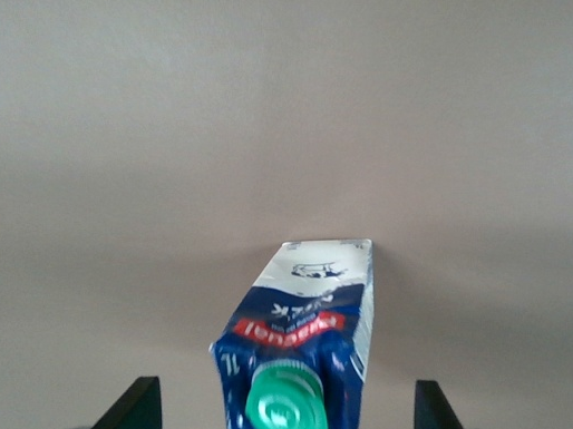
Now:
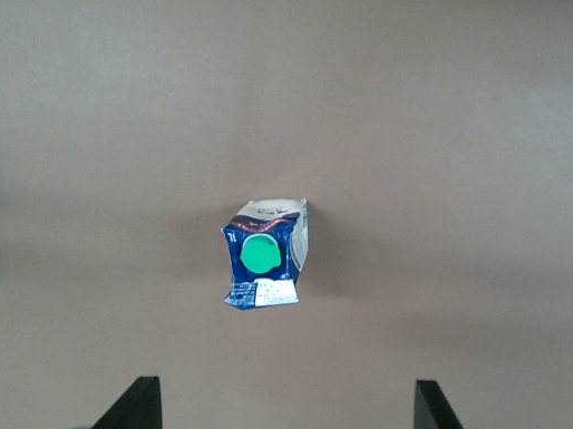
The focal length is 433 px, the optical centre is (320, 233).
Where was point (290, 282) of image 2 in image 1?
out of view
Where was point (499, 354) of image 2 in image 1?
out of view
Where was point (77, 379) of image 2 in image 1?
out of view
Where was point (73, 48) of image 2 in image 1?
[22, 19]
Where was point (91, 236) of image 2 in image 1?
[66, 290]
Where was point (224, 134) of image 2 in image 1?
[244, 141]
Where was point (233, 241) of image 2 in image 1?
[233, 372]
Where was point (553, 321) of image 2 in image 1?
out of view
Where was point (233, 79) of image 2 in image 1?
[256, 54]
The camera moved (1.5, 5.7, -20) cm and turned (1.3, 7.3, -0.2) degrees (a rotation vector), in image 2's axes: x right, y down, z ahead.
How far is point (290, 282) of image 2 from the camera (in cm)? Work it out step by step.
In image 1: out of view, so can't triangulate
Depth by eye ≈ 37.5 cm
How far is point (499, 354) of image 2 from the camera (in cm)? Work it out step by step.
In image 1: out of view, so can't triangulate
Depth by eye ≈ 60.0 cm
